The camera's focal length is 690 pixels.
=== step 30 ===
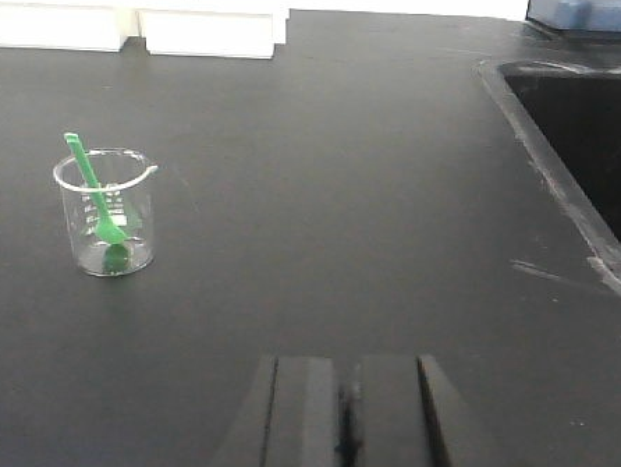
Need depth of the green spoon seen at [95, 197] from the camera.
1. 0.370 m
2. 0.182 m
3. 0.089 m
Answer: 1
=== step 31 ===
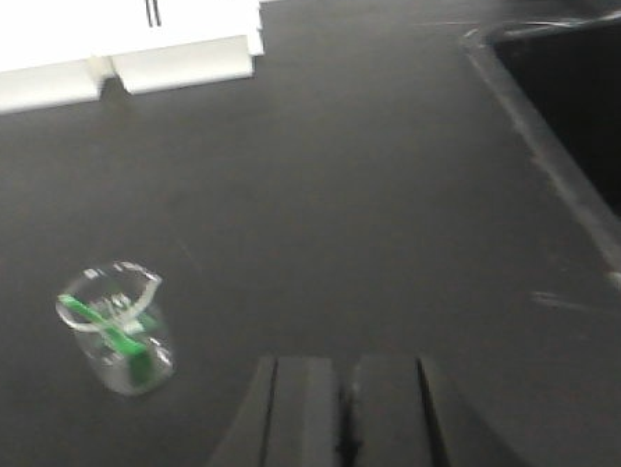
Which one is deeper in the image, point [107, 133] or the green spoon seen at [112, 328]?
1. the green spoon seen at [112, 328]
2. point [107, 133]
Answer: 2
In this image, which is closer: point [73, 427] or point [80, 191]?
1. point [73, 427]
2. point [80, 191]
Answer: 1
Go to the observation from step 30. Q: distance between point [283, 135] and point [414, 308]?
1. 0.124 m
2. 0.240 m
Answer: 2
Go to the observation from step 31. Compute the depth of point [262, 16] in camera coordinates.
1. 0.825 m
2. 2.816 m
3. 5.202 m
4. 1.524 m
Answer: 1
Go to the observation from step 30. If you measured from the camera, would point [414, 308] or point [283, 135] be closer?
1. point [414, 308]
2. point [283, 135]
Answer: 1
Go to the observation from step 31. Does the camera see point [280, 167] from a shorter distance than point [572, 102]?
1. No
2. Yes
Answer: 2
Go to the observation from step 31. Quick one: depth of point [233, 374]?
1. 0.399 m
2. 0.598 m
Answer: 1
